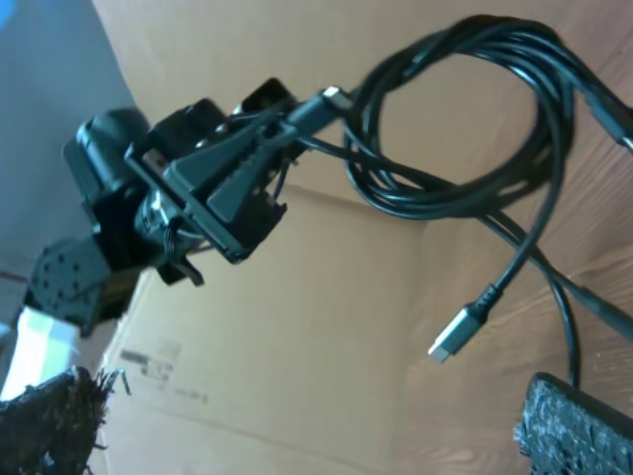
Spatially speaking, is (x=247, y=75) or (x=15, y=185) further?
(x=15, y=185)

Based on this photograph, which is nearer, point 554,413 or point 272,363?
point 554,413

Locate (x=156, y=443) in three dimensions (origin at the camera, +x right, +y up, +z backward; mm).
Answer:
(-317, -410, -847)

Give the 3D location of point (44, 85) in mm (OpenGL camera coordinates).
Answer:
(-1615, 904, -2518)

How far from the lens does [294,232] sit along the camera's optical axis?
109.1cm

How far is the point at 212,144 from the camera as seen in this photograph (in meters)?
0.24

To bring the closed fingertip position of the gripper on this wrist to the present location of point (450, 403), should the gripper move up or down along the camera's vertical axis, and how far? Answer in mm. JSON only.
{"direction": "down", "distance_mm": 208}

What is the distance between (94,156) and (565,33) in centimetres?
56.3

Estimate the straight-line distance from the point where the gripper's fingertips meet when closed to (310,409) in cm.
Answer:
90.7

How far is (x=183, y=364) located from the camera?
35.95 inches

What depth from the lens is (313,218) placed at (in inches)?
44.06

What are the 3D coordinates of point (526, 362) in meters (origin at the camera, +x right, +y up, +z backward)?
(0.217, -0.128, -0.438)

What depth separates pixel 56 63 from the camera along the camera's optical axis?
8.347 feet

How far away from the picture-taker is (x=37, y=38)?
2420 mm

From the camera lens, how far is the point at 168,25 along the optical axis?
2.430ft

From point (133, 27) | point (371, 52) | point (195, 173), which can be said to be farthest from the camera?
point (133, 27)

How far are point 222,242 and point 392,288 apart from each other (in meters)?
0.87

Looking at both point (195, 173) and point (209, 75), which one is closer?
point (195, 173)

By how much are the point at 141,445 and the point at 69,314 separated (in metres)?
0.64

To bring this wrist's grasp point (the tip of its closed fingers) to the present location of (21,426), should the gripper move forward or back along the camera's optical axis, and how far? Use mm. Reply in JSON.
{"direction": "back", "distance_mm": 26}

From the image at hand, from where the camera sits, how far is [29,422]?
0.231ft

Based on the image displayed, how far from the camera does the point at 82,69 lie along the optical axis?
2663 mm

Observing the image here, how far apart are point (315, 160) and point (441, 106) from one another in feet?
1.09

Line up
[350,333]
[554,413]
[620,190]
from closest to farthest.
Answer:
[554,413] → [620,190] → [350,333]

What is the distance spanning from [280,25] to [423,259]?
0.59 m

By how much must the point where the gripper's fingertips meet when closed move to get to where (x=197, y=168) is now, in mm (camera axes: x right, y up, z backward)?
(-70, 75, -154)

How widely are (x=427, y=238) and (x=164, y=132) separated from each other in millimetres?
832
